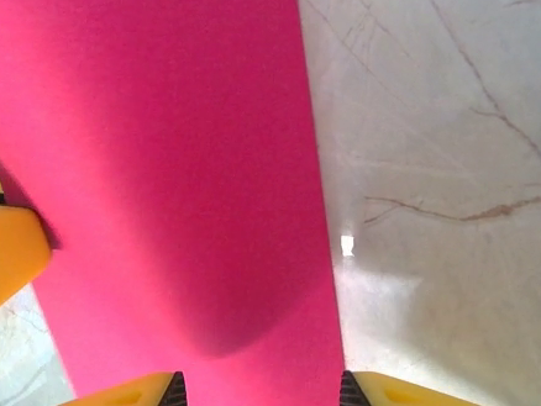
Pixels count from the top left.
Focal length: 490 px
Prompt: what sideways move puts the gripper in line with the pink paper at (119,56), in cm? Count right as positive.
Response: -2

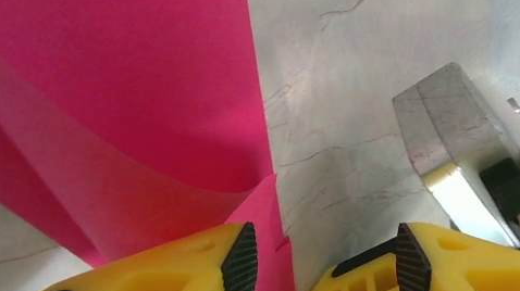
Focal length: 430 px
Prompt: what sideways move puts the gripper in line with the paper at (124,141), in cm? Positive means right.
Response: -5

